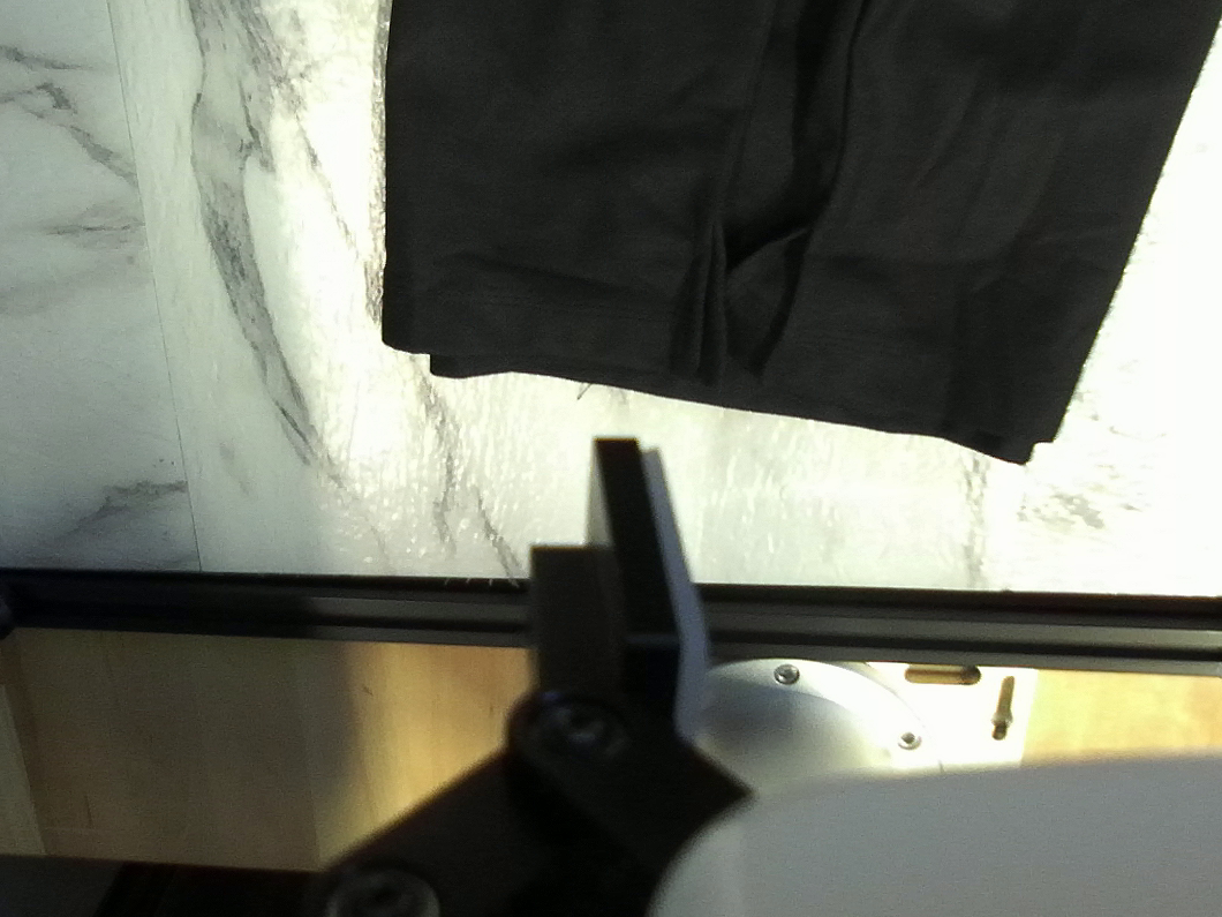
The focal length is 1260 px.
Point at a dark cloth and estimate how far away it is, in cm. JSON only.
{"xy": [791, 69], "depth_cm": 38.6}
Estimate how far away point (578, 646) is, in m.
0.122
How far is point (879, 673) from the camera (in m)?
0.494
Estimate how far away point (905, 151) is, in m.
0.388
